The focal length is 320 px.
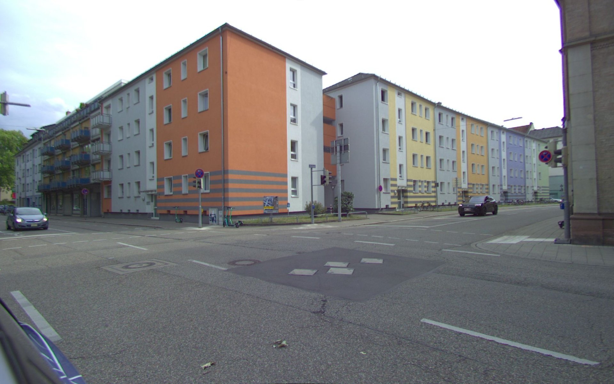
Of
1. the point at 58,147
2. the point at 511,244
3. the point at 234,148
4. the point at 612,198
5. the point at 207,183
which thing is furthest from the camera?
the point at 58,147

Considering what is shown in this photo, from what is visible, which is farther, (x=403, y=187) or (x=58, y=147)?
(x=58, y=147)

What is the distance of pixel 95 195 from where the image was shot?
38206 millimetres

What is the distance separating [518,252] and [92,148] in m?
42.7

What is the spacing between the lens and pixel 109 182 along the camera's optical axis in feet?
107

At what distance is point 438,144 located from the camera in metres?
38.4

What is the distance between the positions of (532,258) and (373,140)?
21.3m

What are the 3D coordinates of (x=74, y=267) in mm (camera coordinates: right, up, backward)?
(-5809, -1891, -8125)

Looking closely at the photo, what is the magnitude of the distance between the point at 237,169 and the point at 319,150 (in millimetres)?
9083

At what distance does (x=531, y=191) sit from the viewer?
59.6 m

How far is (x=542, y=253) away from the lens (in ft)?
29.1

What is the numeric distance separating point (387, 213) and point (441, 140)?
50.3 ft

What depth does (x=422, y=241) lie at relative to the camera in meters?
11.8

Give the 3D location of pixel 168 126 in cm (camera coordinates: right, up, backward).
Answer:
(-1078, 502, -2568)

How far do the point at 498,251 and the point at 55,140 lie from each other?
5840 cm

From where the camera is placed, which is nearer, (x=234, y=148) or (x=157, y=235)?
(x=157, y=235)

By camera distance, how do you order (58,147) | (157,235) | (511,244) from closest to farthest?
(511,244) → (157,235) → (58,147)

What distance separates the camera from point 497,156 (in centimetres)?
5098

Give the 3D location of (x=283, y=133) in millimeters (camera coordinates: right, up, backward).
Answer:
(-1433, 4140, -23841)

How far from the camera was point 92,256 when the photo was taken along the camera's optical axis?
992 centimetres

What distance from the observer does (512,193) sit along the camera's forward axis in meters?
54.3

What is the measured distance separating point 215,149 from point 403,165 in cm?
1964
